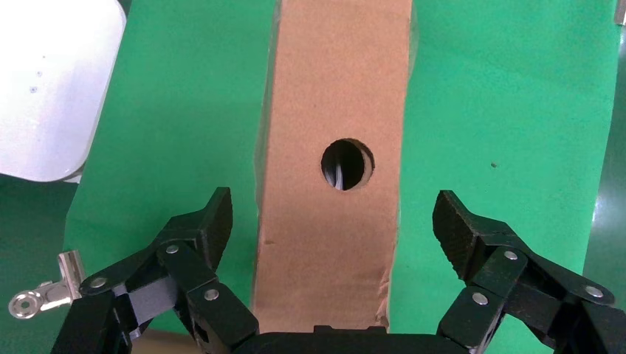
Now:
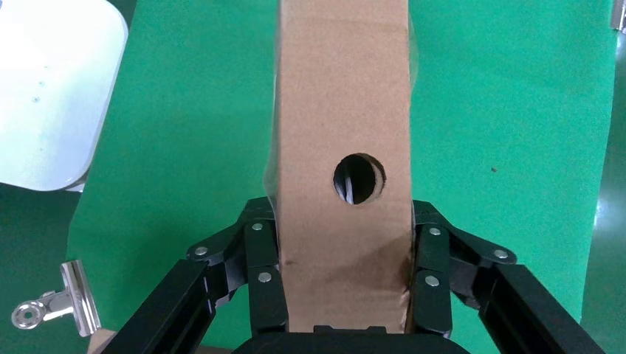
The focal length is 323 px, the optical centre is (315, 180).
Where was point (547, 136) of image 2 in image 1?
[547, 132]
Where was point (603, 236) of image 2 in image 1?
[600, 233]
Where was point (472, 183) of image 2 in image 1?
[470, 178]
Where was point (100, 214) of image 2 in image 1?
[97, 204]
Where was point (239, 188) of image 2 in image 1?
[236, 180]
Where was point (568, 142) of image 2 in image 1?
[569, 138]
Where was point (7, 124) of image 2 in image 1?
[5, 114]
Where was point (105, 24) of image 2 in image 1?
[104, 14]
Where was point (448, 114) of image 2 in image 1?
[447, 109]
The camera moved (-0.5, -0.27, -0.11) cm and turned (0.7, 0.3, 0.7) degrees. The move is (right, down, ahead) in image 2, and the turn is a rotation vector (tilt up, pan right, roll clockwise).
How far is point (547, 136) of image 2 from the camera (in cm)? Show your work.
In image 1: (547, 132)
Lens distortion: small
With the camera's turn undone = (547, 132) rotated by (-0.7, -0.3, -0.7) degrees = (543, 133)
Shift in x = 543 − 547 = -4 px, too small to triangulate
Depth ≈ 35.8 cm
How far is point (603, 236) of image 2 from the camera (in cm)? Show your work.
In image 1: (600, 233)
Lens distortion: small
With the camera's turn undone = (600, 233) rotated by (-0.7, -0.3, -0.7) degrees = (598, 233)
Shift in x = 598 − 603 = -5 px, too small to triangulate
Depth ≈ 35.0 cm
